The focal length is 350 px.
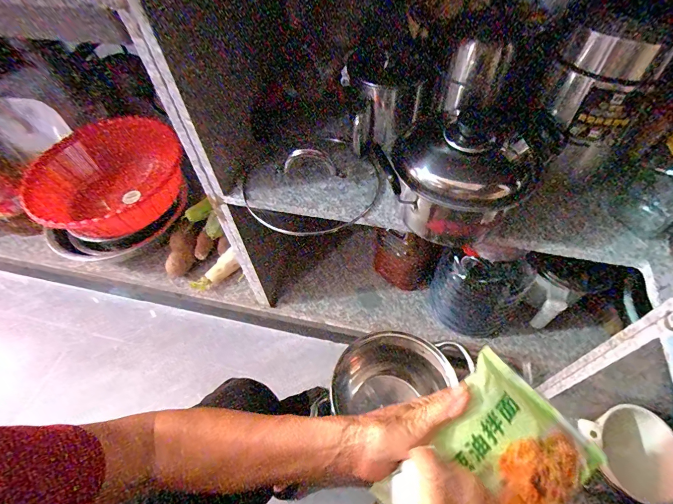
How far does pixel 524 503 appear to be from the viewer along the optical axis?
28.5cm

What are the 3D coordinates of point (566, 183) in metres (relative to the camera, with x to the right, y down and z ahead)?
(0.313, -0.094, 0.479)

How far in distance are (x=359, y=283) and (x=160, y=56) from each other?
0.605 metres

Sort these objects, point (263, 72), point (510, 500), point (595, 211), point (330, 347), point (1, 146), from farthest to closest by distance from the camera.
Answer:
point (1, 146)
point (330, 347)
point (595, 211)
point (263, 72)
point (510, 500)

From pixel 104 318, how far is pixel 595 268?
3.796 feet

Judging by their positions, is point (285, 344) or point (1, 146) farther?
point (1, 146)

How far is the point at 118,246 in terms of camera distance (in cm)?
86.5

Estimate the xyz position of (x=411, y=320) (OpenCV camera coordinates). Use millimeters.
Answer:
(168, 152, 785)

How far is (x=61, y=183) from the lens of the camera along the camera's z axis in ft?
2.985

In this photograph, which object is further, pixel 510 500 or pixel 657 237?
pixel 657 237

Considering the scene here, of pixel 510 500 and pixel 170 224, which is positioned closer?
pixel 510 500

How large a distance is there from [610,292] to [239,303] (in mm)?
777

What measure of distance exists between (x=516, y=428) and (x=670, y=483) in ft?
1.375

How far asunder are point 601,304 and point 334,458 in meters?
0.646

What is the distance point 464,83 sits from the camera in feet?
1.541

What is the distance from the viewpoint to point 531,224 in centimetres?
49.2

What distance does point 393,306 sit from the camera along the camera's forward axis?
803mm

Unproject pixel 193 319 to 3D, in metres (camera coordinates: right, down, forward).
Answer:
(-0.356, 0.168, 0.877)

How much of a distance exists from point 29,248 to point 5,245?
0.214 ft

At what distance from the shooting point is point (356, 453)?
0.299m

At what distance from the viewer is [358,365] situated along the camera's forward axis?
742mm

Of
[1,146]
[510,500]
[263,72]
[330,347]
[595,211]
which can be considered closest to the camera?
[510,500]

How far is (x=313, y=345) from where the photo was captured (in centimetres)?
81.8
